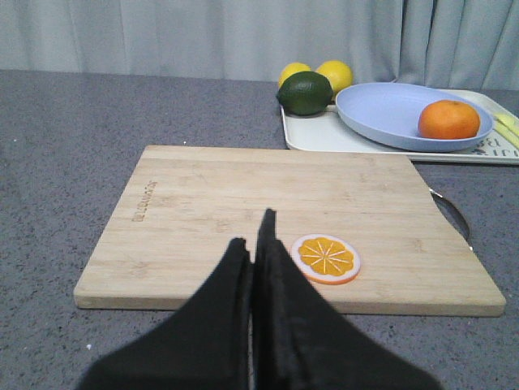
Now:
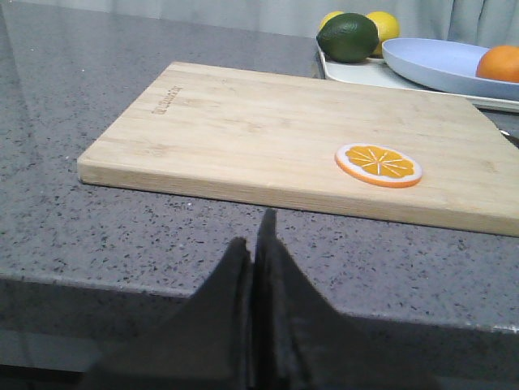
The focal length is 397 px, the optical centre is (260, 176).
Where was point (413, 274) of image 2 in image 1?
hidden
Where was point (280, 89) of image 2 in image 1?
[244, 170]
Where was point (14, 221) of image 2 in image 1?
[28, 360]
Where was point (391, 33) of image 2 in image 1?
[344, 81]
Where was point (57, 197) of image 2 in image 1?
[60, 328]
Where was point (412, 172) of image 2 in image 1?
[352, 266]
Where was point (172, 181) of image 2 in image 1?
[154, 301]
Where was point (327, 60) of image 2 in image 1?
[288, 116]
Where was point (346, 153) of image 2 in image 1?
[299, 250]
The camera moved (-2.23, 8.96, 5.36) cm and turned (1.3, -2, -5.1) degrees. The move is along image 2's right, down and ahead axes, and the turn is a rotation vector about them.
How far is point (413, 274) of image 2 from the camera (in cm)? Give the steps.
Same point in image 1: hidden, so can't triangulate
Estimated depth: about 21.1 cm
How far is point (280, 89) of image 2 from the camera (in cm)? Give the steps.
Same point in image 1: (244, 170)
Lens distortion: small
Without the rotation = (244, 170) rotated by (-1.3, 2, 5.1) degrees = (258, 178)
Parallax in y = 178 - 89 = 89 px
Pixels from centre = 178 - 176 = 2 px
Depth = (focal length * move down - pixels from centre * move ahead) / parallax = (397 * 8.96 - 2 * 5.36) / 89 = (3557.12 - 10.72) / 89 = 3546.4 / 89 = 39.8 cm
